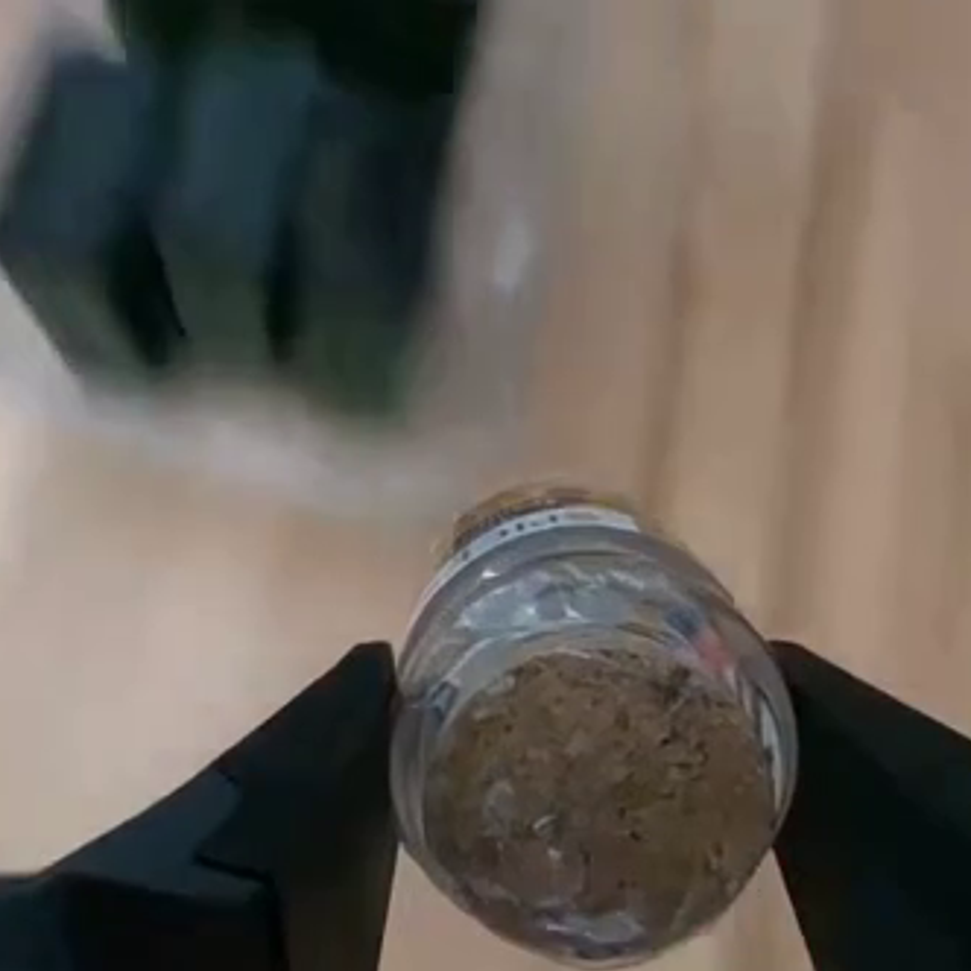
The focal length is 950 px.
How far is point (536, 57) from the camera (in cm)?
34.2
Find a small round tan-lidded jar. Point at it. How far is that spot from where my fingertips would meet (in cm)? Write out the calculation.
Where the fingertips would meet: at (572, 701), depth ≈ 11.0 cm
Small round tan-lidded jar: at (595, 776), depth ≈ 8.2 cm
Ahead = object depth − fingertip depth = 8.2 − 11.0 = -2.8 cm
Right of the fingertips ≈ 0.0 cm
Down from the fingertips ≈ 0.2 cm
Total distance = √(ahead² + right² + down²) = √((-2.8)² + 0.0² + 0.2²) = 2.8 cm
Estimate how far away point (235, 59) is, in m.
0.225
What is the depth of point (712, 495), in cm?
31.9
